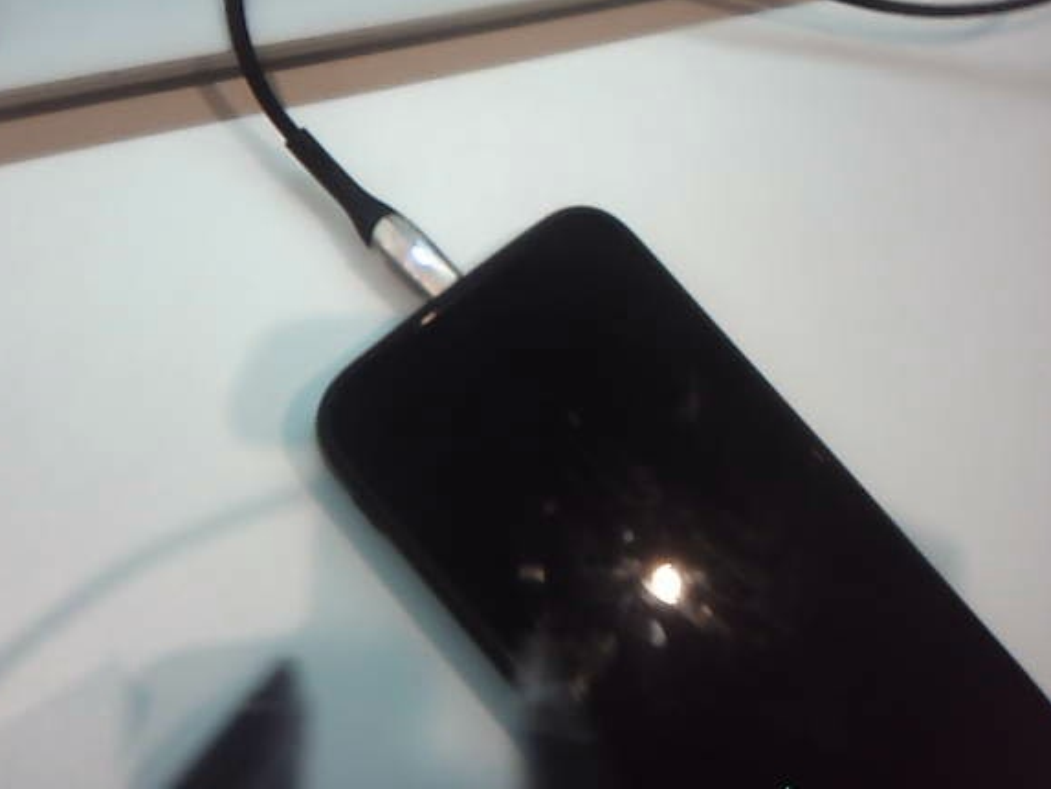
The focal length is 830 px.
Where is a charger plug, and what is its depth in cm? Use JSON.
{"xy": [411, 259], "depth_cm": 16.4}
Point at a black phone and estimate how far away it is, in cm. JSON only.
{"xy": [683, 534], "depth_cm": 16.1}
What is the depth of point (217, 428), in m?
0.153
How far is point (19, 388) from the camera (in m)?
0.146
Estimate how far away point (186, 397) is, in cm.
15.3
